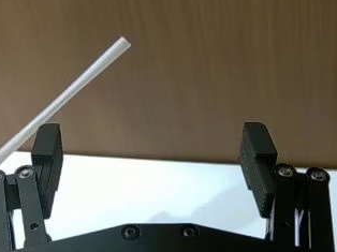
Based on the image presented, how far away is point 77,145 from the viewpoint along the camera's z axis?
535 millimetres

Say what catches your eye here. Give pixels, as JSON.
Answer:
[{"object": "straw", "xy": [80, 84]}]

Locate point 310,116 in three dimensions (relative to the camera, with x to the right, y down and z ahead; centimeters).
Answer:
(13.4, -1.0, 41.7)

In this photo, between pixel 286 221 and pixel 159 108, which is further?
pixel 159 108

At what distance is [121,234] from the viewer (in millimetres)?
127

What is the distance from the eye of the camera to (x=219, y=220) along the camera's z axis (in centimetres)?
42.4

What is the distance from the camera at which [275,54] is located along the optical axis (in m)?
0.393

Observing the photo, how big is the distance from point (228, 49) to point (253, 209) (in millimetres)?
157

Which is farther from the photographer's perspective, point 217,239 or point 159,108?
point 159,108

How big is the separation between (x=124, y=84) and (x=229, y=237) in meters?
0.346

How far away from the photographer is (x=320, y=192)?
0.160 meters

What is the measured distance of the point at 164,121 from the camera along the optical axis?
473 millimetres

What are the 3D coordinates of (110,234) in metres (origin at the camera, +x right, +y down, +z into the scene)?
(-0.017, 0.032, 0.126)

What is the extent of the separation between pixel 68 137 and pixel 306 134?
0.282 m

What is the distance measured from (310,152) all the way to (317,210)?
0.970 ft

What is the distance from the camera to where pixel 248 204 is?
1.427ft

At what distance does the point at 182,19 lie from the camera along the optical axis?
399 mm

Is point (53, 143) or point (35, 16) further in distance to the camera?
point (35, 16)
